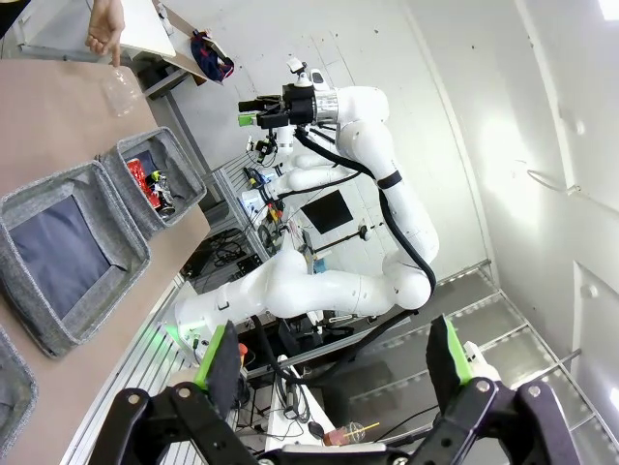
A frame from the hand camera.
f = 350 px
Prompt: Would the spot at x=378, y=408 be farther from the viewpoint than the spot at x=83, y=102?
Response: yes

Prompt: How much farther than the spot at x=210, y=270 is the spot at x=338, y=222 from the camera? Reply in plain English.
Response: The spot at x=338, y=222 is 2.5 feet farther back.

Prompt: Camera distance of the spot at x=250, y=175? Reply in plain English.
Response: About 7.9 feet.

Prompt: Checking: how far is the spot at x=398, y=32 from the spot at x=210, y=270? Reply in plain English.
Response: That's roughly 9.3 feet.

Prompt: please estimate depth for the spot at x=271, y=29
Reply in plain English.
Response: 9.9 feet from the camera.

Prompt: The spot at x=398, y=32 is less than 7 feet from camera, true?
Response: no

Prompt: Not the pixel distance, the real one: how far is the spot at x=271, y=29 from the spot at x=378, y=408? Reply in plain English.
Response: About 12.3 feet, straight-line.

